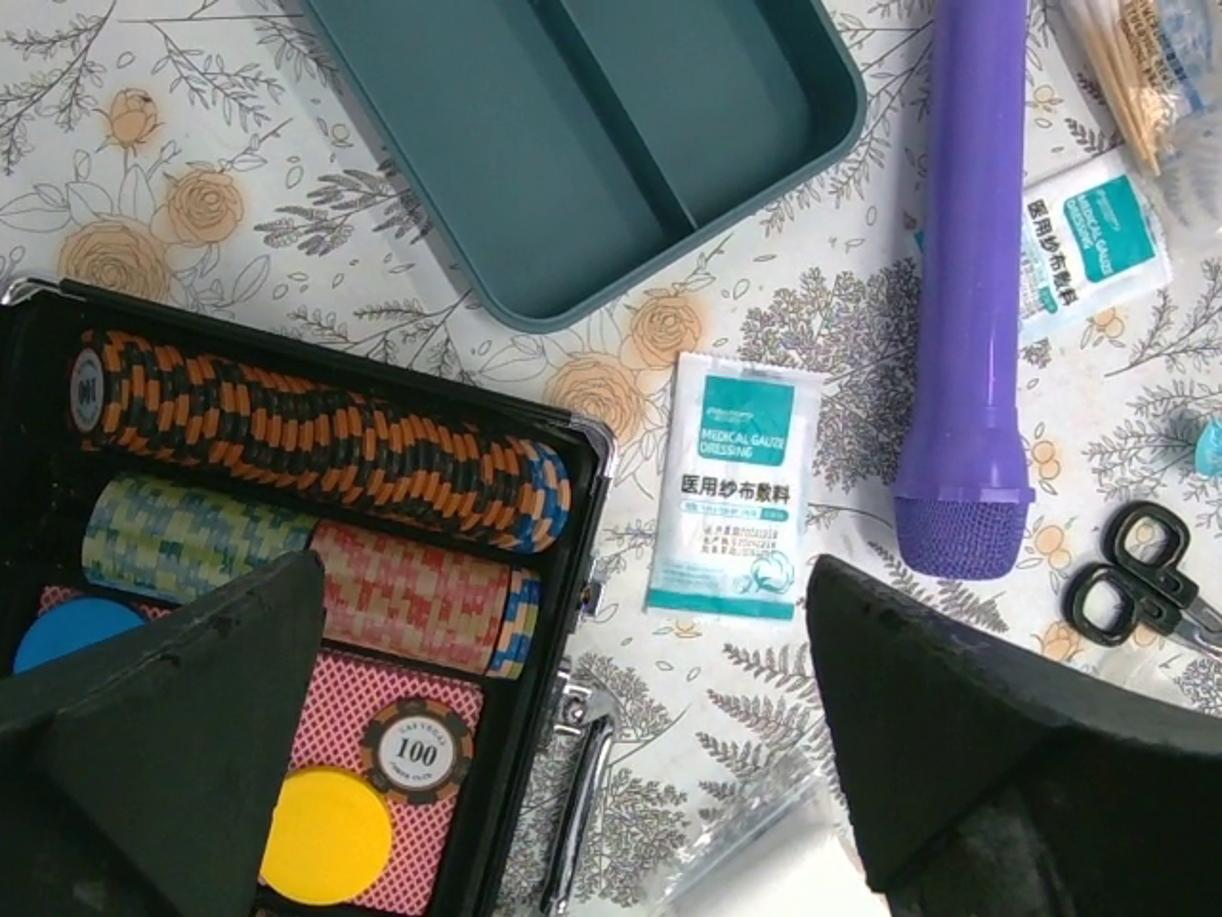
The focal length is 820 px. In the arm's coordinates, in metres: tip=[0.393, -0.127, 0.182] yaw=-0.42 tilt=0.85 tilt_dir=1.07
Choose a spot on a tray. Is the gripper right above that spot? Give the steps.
Tray: pixel (602, 125)
Spot straight below the gripper: (525, 511)
Offset right in the picture ≈ 0.029 m
Offset up in the picture ≈ 0.142 m
Picture right, in the arm's axes = (cos(yaw), sin(yaw)) = (cos(-0.42), sin(-0.42)) = (0.913, -0.408)
Picture up, in the arm's axes = (-sin(yaw), cos(yaw)) = (0.408, 0.913)
Move = offset right × picture right + offset up × picture up = 0.029 × (0.913, -0.408) + 0.142 × (0.408, 0.913) = (0.084, 0.118) m
Target = tip + move = (0.393, -0.127) + (0.084, 0.118) = (0.477, -0.009) m
Length of the move = √(0.084² + 0.118²) = 0.145 m
Lined up (within 0.02 m)? 0.145 ≥ 0.02, so no
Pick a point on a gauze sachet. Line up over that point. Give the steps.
Gauze sachet: pixel (724, 572)
Spot straight below the gripper: (525, 511)
Offset right in the picture ≈ 0.080 m
Offset up in the picture ≈ -0.028 m
Picture right, in the arm's axes = (cos(yaw), sin(yaw)) = (cos(-0.42), sin(-0.42)) = (0.913, -0.408)
Picture up, in the arm's axes = (-sin(yaw), cos(yaw)) = (0.408, 0.913)
Move = offset right × picture right + offset up × picture up = 0.080 × (0.913, -0.408) + (-0.028) × (0.408, 0.913) = (0.062, -0.058) m
Target = tip + move = (0.393, -0.127) + (0.062, -0.058) = (0.455, -0.185) m
Length of the move = √(0.062² + (-0.058)²) = 0.085 m
Lined up already (within 0.02 m)? 0.085 ≥ 0.02, so no
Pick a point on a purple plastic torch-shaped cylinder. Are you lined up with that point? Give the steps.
Purple plastic torch-shaped cylinder: pixel (961, 491)
Spot straight below the gripper: (525, 511)
Offset right in the picture ≈ 0.152 m
Offset up in the picture ≈ 0.006 m
Picture right, in the arm's axes = (cos(yaw), sin(yaw)) = (cos(-0.42), sin(-0.42)) = (0.913, -0.408)
Picture up, in the arm's axes = (-sin(yaw), cos(yaw)) = (0.408, 0.913)
Move = offset right × picture right + offset up × picture up = 0.152 × (0.913, -0.408) + 0.006 × (0.408, 0.913) = (0.141, -0.057) m
Target = tip + move = (0.393, -0.127) + (0.141, -0.057) = (0.534, -0.184) m
Length of the move = √(0.141² + (-0.057)²) = 0.152 m
Lined up (within 0.02 m)? 0.152 ≥ 0.02, so no
